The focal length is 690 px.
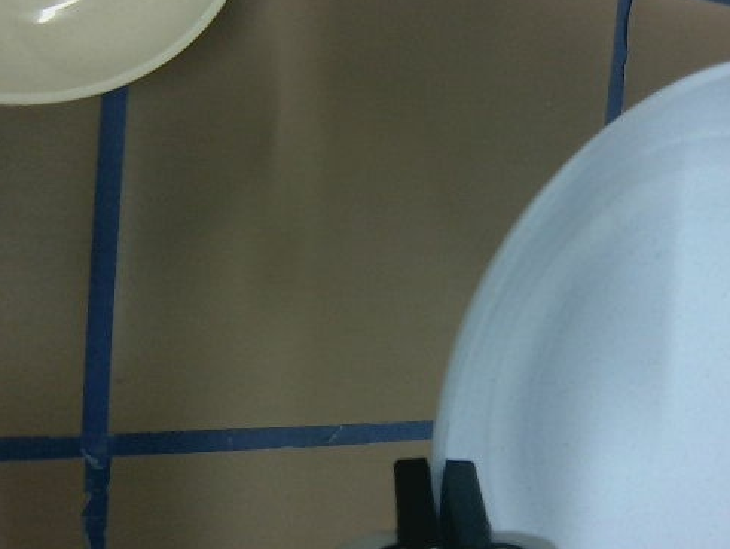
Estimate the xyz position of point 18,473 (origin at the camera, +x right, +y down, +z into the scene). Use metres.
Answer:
(-0.141, 0.081, 0.285)

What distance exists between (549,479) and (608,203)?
0.261 ft

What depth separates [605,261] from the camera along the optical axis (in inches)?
7.32

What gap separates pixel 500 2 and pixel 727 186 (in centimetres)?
18.4

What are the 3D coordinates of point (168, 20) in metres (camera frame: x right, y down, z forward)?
(-0.067, -0.088, 0.236)

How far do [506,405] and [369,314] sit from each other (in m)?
0.145

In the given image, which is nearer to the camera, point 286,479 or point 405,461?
point 405,461

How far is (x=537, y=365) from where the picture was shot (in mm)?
189

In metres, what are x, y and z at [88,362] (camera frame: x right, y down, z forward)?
(-0.114, 0.036, 0.289)

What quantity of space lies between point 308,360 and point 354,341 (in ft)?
0.077

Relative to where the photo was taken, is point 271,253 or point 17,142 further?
point 271,253

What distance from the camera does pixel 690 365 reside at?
199 mm

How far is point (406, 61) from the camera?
12.51 inches

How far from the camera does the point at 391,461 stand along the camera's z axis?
1.110 ft

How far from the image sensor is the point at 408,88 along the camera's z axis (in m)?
0.319

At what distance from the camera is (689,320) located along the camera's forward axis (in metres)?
0.195

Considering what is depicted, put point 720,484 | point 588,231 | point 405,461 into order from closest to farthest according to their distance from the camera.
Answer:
point 405,461, point 588,231, point 720,484

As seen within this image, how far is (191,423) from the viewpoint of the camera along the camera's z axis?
305 mm

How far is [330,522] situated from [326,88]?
0.203 meters

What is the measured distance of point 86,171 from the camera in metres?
0.281

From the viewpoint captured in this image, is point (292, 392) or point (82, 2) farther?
point (292, 392)

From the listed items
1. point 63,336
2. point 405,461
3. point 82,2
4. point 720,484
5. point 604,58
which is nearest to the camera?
point 405,461

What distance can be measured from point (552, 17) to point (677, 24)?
7.8 cm
